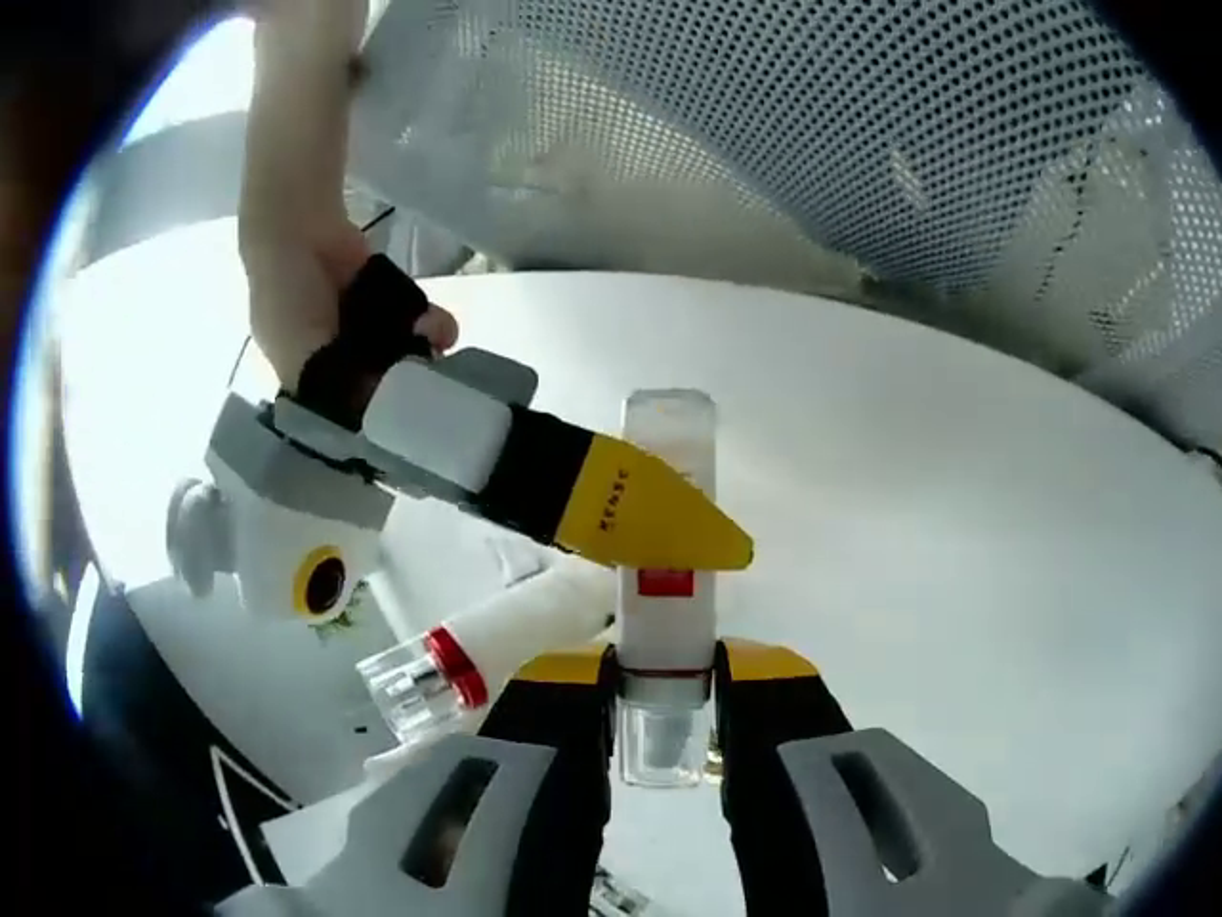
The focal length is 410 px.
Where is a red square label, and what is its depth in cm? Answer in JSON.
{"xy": [655, 583], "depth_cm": 10.7}
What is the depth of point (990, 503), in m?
0.11
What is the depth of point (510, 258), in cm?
24.0
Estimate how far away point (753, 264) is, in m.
0.15
